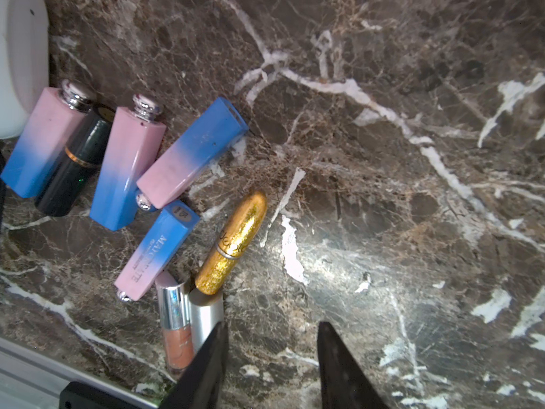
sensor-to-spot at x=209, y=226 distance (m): 0.157
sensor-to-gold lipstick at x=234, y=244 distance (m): 0.137
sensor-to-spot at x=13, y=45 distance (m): 0.117
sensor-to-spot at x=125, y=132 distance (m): 0.126
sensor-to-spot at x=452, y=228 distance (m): 0.136
